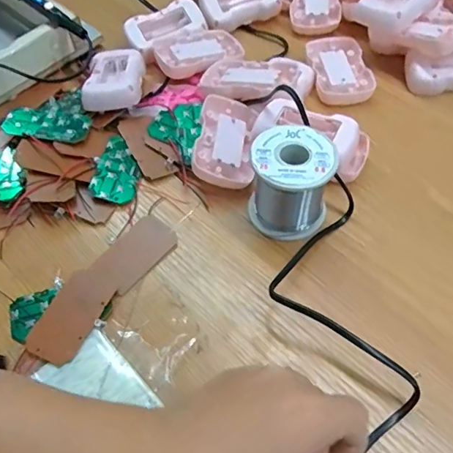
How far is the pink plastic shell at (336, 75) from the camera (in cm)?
46.6
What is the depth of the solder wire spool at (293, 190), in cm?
36.0
